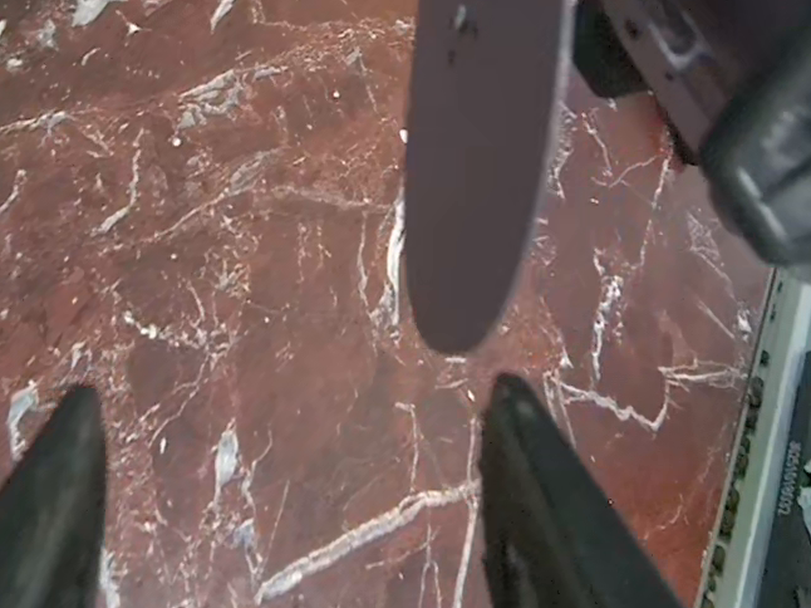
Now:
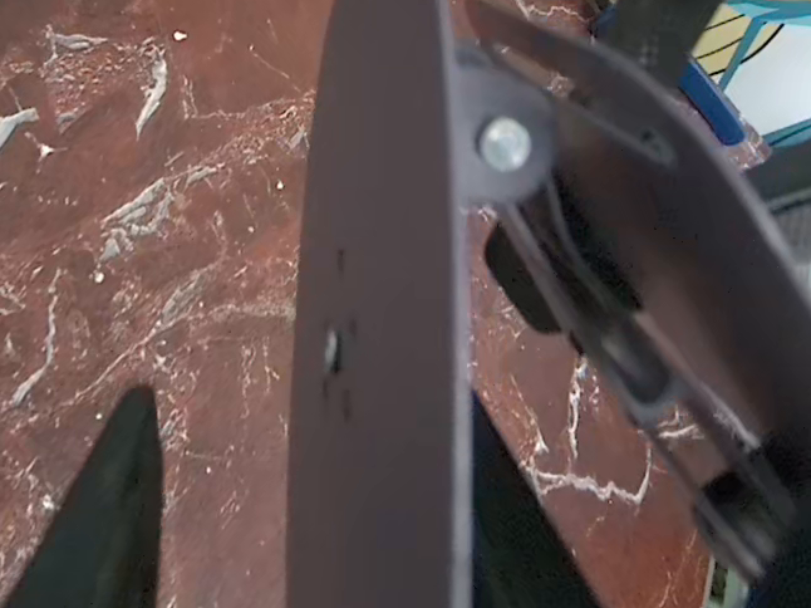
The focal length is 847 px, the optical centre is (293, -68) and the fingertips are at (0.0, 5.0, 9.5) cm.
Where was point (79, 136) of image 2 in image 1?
[162, 21]
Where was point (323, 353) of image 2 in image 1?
[453, 21]
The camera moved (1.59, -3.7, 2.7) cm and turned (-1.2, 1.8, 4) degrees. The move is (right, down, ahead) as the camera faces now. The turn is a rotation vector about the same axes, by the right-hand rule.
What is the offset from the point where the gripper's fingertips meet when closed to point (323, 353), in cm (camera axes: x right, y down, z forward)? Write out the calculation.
Same point in image 1: (453, 21)
Lens distortion: small
With the camera's turn undone = (453, 21) rotated by (1.2, -1.8, -4) degrees = (430, -8)
Disparity in y = -8 - 353 = -361 px
Pixels from centre = -8 - (-68) = 60 px
Depth = (focal length × move down - pixels from centre × move ahead) / disparity = (847 × (-3.7) - 60 × 2.7) / (-361) = (-3133.9 - 162) / (-361) = -3295.9 / (-361) = 9.1 cm
Right of the camera ≈ 0.3 cm
Down from the camera ≈ 4.2 cm
From the fingertips = (right, down, depth) - fingertips = (0.3, 4.2, 9.1) - (0.0, 5.0, 9.5) = (0.3, -0.8, -0.4) cm
Between the fingers? yes
